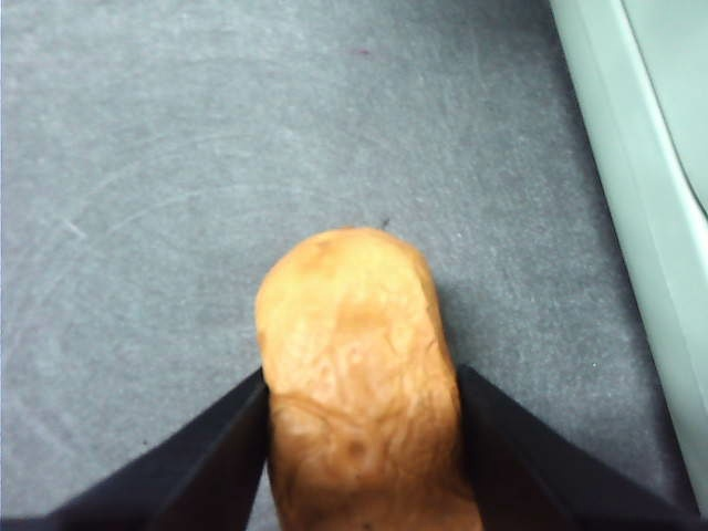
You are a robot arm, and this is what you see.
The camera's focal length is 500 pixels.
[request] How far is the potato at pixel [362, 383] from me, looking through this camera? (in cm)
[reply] Roughly 9.8 centimeters from the viewpoint.
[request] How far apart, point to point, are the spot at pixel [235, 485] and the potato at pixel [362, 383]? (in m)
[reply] Somewhere around 0.030 meters.
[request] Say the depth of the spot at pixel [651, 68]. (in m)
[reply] Approximately 0.129 meters.
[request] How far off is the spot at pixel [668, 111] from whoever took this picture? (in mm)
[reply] Around 126 millimeters.
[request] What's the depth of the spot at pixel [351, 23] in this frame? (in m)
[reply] About 0.192 meters from the camera.
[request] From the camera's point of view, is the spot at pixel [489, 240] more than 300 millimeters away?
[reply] no
